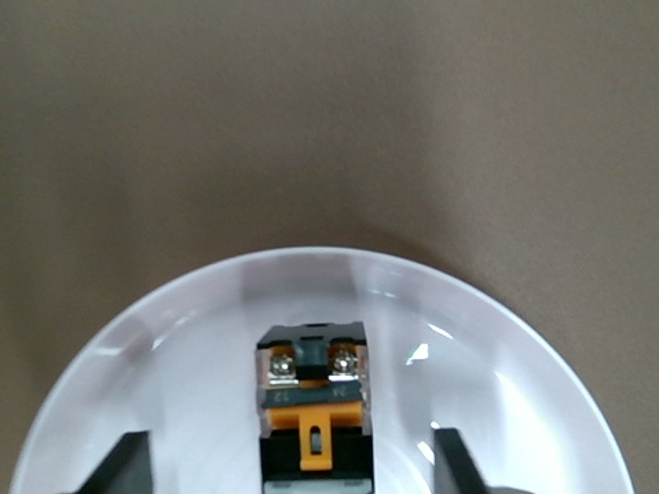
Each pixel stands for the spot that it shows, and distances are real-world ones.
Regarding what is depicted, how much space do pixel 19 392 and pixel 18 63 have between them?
10.9 centimetres

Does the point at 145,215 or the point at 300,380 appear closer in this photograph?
the point at 300,380

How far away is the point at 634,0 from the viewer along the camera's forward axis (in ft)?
0.540

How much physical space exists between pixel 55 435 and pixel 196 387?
0.147ft

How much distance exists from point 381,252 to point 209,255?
0.180 feet

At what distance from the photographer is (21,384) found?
0.573 feet

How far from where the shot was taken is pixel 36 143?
0.174 meters

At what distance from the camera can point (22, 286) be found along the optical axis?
174 millimetres

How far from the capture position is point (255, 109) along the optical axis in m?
0.170

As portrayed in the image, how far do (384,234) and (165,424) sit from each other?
0.090 meters

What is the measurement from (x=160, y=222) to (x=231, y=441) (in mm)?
73

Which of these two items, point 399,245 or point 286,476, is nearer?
point 286,476

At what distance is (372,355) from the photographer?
0.526 feet

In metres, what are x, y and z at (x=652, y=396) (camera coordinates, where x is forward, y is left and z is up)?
(0.165, -0.101, -0.047)

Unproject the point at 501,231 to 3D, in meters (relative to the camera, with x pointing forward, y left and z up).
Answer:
(0.167, -0.054, 0.005)

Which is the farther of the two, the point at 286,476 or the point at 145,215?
the point at 145,215

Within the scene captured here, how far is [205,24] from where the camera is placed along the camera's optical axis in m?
0.171

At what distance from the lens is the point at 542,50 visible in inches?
6.54

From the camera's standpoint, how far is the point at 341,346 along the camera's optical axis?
0.131 m

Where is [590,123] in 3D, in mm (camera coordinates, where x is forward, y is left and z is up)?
(166, -81, 39)
